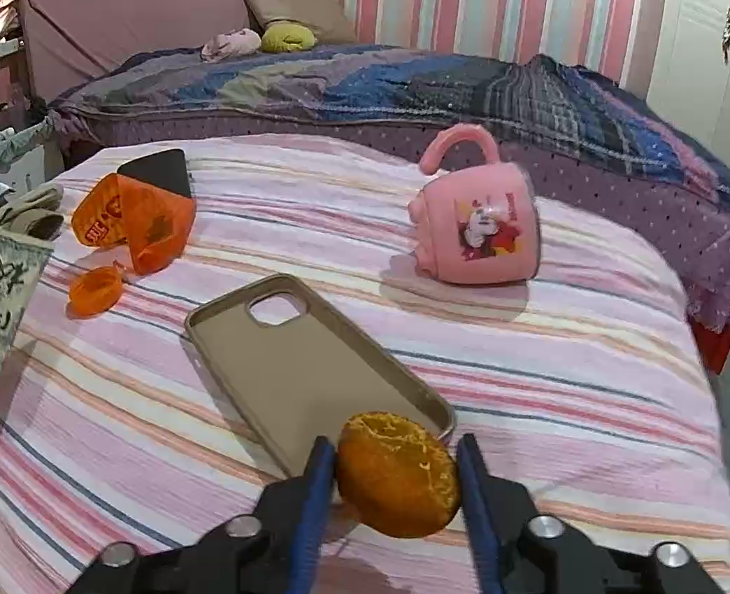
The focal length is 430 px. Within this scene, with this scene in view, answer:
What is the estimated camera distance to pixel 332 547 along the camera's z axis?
0.452ft

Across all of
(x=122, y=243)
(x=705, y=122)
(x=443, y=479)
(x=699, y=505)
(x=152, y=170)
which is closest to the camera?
(x=443, y=479)

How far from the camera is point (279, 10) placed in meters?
2.074

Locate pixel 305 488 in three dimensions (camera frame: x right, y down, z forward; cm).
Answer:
(-1.4, 4.2, 8.7)

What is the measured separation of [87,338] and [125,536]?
0.447ft

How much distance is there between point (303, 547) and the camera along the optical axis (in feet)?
0.226

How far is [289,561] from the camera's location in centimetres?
6.5

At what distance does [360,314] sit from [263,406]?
0.272 feet

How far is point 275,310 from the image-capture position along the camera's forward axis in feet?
0.811

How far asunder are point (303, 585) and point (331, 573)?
0.262 ft

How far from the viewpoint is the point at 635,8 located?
1739 millimetres

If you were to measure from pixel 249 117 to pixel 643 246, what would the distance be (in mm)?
850

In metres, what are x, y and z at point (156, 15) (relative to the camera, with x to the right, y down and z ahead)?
(-0.980, -1.326, 1.517)

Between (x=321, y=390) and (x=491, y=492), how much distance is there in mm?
124

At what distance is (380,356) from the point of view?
209 millimetres

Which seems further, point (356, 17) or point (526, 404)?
point (356, 17)

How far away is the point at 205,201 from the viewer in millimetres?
362

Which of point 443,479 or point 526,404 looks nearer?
point 443,479

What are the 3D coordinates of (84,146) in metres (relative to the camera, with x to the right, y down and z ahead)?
(-0.945, -0.523, 1.166)

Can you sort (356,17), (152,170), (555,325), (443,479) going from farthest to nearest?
(356,17) > (152,170) > (555,325) > (443,479)

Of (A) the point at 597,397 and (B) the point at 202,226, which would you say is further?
(B) the point at 202,226

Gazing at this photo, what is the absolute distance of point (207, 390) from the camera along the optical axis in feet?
0.644

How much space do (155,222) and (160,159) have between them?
0.187 meters
